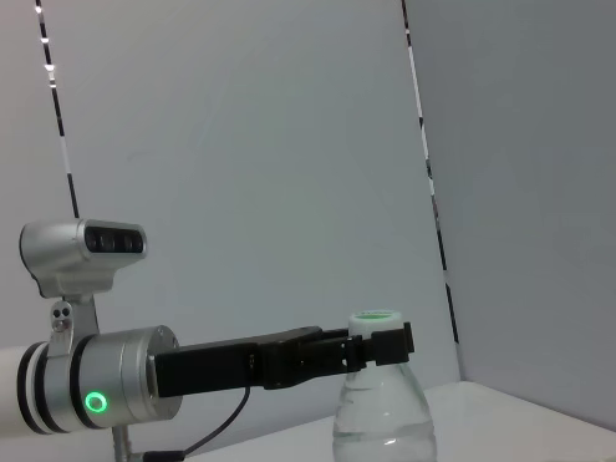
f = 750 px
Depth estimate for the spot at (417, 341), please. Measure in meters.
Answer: Maybe 0.90 metres.
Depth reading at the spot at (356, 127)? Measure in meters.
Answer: 0.88 metres.
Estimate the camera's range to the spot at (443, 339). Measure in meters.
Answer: It's roughly 0.92 metres from the lens.
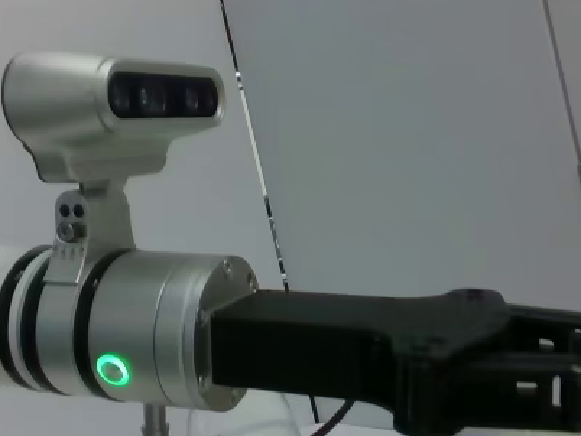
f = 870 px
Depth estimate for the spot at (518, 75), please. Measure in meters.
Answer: Maybe 0.65 metres.
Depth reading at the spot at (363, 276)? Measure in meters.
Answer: 0.84 metres.
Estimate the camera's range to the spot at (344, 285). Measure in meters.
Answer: It's roughly 0.87 metres from the lens.
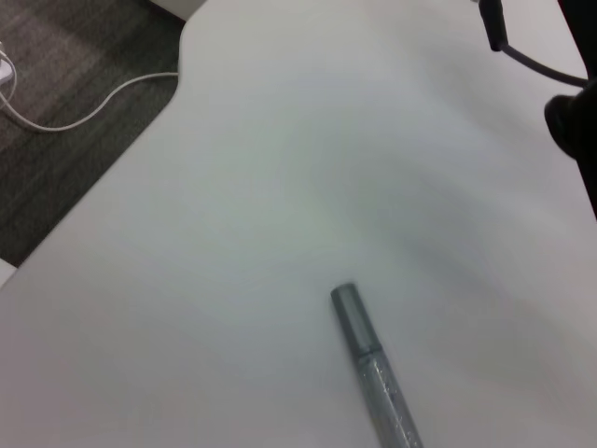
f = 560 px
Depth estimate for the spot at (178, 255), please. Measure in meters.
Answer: Maybe 0.26 metres.
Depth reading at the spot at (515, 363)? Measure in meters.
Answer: 0.27 metres.
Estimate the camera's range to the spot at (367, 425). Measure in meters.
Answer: It's roughly 0.24 metres from the lens.
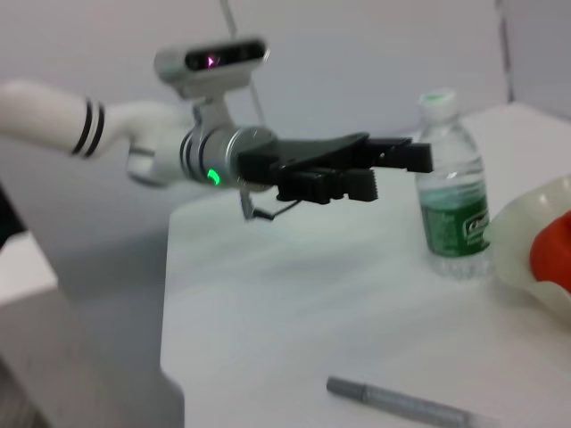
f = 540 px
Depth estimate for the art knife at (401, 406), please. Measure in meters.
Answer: Maybe 0.40 metres.
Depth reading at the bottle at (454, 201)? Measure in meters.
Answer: 0.48 metres.
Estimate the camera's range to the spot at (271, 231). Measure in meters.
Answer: It's roughly 0.71 metres from the lens.
